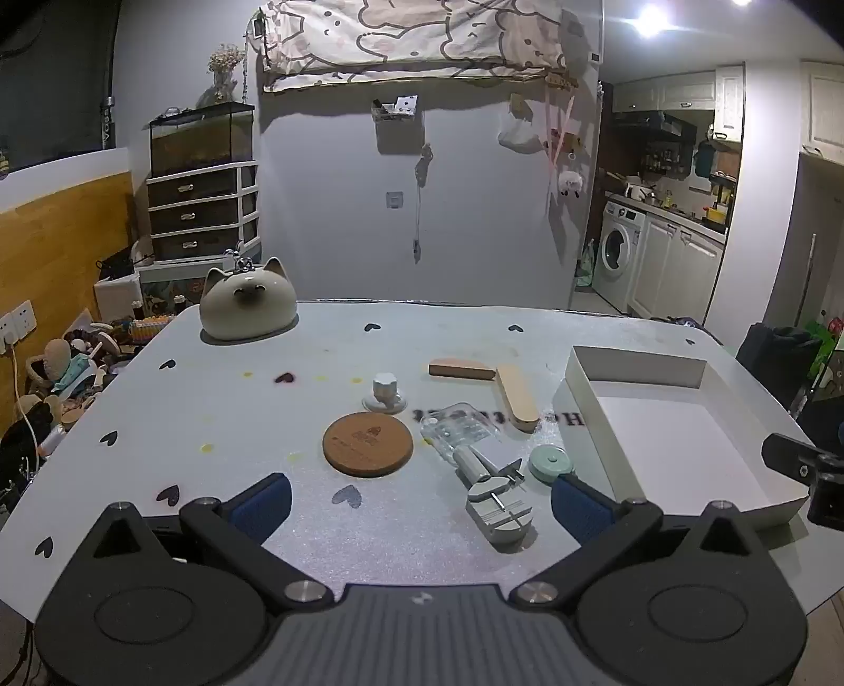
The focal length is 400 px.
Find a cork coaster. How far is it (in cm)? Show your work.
Location: (364, 444)
Edges: (323, 444), (412, 444)
Apparent size = 412 − 323 = 89 px
Actual size ≈ 9.7 cm
Depth = focal length × actual size ÷ apparent size = 400 × 9.7 ÷ 89 = 43.6 cm
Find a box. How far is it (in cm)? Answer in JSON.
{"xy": [675, 439], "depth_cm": 44.6}
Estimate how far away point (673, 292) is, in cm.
209.9
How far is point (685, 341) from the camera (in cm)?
71.7
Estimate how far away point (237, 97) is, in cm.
94.4
